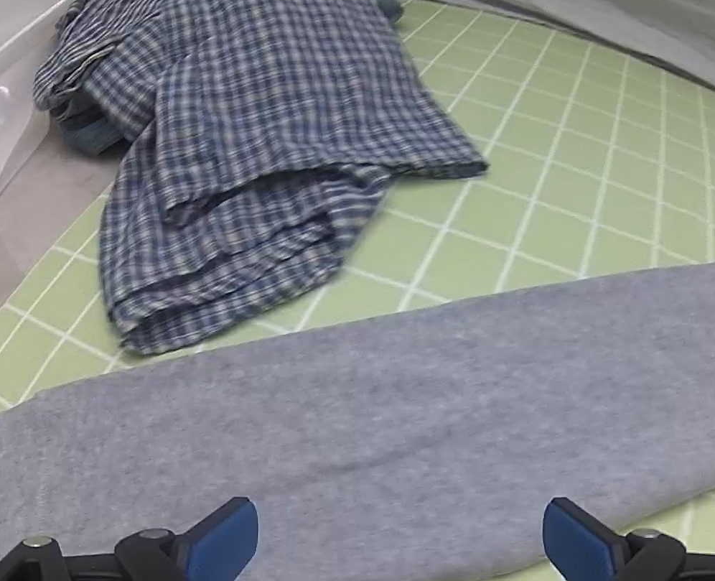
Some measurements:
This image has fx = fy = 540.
Prompt: Which of the surface at (x=24, y=414) and the surface at (x=542, y=123) is at the front, depth-wise?
Response: The surface at (x=24, y=414)

Prompt: Which of the surface at (x=472, y=545) and the surface at (x=703, y=136) is at the front, depth-wise?
Response: The surface at (x=472, y=545)

Prompt: Which of the surface at (x=418, y=411) and the surface at (x=561, y=113) is at the front, depth-wise?
Response: The surface at (x=418, y=411)

Prompt: Could you work out the distance between the surface at (x=24, y=414) and the surface at (x=542, y=123)?
Response: 0.370 m

Prompt: How far is the surface at (x=306, y=94) from where the picture was taken?
Response: 0.321 m

